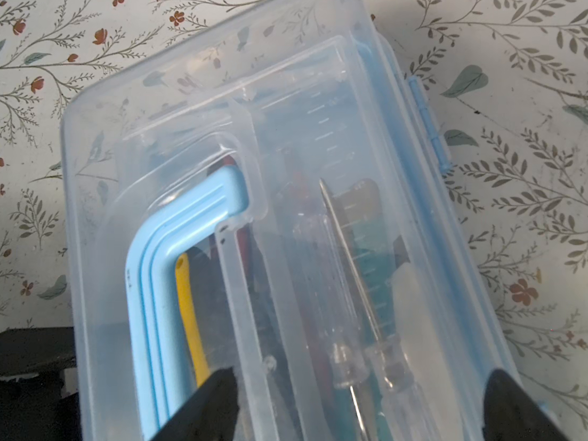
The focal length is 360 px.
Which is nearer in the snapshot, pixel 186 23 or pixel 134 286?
pixel 134 286

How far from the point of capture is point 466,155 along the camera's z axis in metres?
0.219

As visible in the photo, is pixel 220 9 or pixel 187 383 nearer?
pixel 187 383

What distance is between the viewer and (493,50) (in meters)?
0.219

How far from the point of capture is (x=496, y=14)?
0.221 meters

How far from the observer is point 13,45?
1.313 feet

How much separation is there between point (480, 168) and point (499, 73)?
6.5cm

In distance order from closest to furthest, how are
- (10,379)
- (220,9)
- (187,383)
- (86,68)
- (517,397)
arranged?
1. (517,397)
2. (187,383)
3. (10,379)
4. (220,9)
5. (86,68)

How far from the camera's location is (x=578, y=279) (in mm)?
186

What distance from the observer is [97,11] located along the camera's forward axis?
0.366 meters

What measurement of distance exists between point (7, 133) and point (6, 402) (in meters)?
0.269

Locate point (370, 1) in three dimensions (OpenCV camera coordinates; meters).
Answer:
(0.060, -0.160, 0.260)

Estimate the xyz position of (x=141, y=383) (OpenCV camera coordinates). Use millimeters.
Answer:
(-49, 51, 138)

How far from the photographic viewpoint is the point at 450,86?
228 mm

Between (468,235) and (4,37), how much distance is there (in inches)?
18.80

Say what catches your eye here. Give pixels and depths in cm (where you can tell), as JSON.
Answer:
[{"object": "blue handle", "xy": [166, 262], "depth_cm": 14.5}, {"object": "clear lid", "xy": [309, 96]}]

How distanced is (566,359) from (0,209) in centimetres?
45.2

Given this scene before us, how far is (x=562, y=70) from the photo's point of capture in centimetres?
20.0
